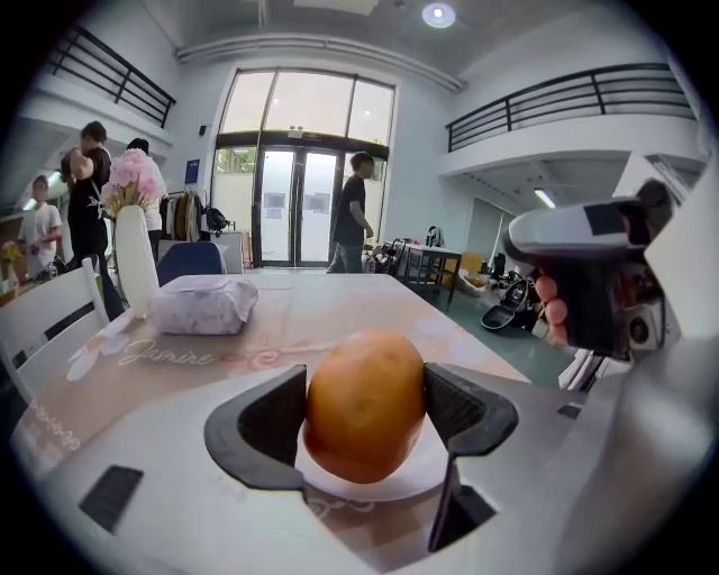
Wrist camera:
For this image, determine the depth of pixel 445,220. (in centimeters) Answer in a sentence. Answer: In camera coordinates, pixel 445,220 has a depth of 346.4 cm.
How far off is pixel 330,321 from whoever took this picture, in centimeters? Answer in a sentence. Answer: The z-distance from the camera to pixel 330,321 is 26.9 cm.
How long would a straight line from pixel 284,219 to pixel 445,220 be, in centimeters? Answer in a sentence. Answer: The direct distance between pixel 284,219 and pixel 445,220 works out to 336.9 cm.
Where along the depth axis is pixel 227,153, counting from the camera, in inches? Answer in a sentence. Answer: Looking through the camera, pixel 227,153 is about 84.6 in away.
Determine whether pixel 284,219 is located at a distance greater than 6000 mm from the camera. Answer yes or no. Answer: No
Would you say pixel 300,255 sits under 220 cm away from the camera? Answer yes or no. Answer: No
